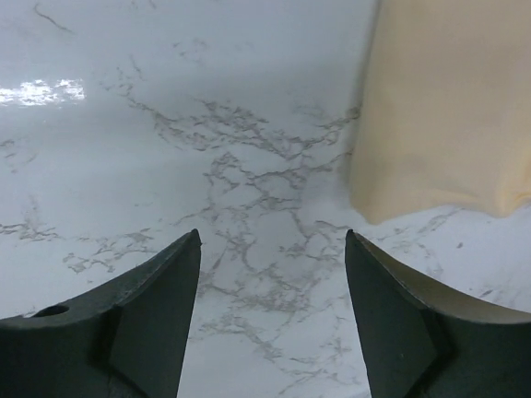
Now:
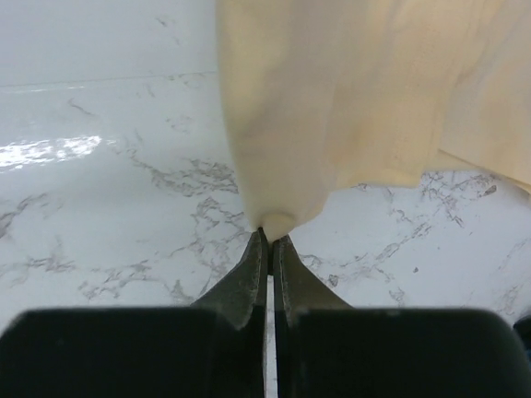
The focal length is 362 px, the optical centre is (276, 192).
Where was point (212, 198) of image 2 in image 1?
[231, 154]
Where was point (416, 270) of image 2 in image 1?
[460, 245]
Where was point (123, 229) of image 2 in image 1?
[118, 190]
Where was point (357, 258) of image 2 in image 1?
[397, 231]
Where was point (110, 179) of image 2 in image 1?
[98, 123]
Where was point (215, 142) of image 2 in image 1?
[238, 79]
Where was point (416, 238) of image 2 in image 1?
[466, 209]
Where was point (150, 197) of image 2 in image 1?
[152, 150]
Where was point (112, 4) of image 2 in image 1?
out of view
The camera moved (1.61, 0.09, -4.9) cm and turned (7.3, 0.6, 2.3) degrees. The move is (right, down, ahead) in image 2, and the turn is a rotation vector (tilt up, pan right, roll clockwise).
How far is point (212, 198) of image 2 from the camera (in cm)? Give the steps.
Same point in image 1: (231, 154)
Lens distortion: small
Corrected for the turn = (231, 154) rotated by (-7.3, -0.6, -2.3) degrees = (227, 202)
Disparity in x = 227 - 212 = 15 px
Pixels from centre = 227 - 276 = -49 px
Depth = (focal length × move right - pixels from centre × move ahead) / disparity = (362 × 1.61 - (-49) × (-4.9)) / 15 = (582.82 - 240.1) / 15 = 342.72 / 15 = 22.8 cm
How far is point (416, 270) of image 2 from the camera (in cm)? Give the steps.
Same point in image 1: (460, 245)
Lens distortion: small
Corrected for the turn = (460, 245) rotated by (-7.3, -0.6, -2.3) degrees = (463, 285)
Disparity in x = 463 - 416 = 47 px
Pixels from centre = 463 - 276 = 187 px
Depth = (focal length × move right - pixels from centre × move ahead) / disparity = (362 × 1.61 - 187 × (-4.9)) / 47 = (582.82 - (-916.3)) / 47 = 1499.12 / 47 = 31.9 cm
